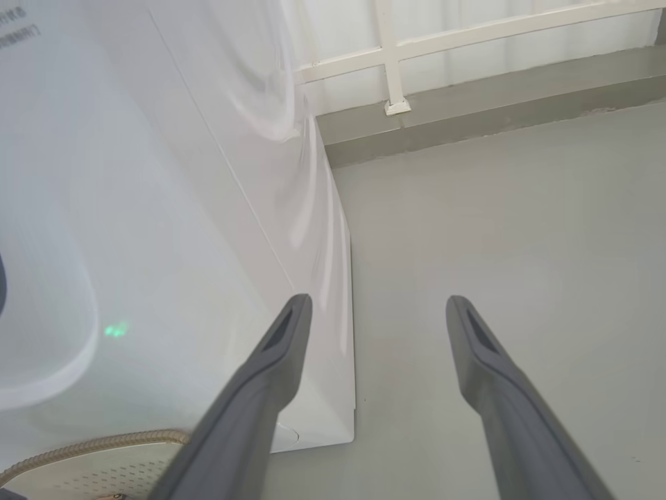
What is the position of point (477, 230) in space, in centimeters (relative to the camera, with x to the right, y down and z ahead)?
(28.3, -4.0, 65.4)

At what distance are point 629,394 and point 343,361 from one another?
350 mm

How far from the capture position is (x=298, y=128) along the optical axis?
0.447 metres

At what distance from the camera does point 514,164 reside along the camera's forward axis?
2.607 ft

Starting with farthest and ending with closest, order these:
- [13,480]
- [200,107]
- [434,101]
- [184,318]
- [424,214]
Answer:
[434,101]
[424,214]
[13,480]
[184,318]
[200,107]

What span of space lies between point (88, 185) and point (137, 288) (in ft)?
0.229

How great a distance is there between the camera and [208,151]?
198 millimetres

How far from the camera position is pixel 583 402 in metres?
0.368

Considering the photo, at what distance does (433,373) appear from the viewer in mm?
455

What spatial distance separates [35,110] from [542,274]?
1.982ft

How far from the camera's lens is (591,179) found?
67.5cm

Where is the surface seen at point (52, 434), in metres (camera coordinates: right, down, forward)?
(-0.295, 0.193, 0.361)

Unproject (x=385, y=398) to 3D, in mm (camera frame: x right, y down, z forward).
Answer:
(70, 202, 448)

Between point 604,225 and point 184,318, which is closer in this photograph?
point 184,318

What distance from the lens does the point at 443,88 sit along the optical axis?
109.8 centimetres

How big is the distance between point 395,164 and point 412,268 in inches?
16.58

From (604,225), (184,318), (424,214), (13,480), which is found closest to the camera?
(184,318)

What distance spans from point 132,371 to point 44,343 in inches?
3.04

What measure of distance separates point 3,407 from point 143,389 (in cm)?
15.2

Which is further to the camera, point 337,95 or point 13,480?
point 337,95

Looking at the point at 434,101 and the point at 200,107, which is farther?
the point at 434,101

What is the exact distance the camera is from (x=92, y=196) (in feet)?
0.585

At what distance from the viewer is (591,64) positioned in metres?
0.959
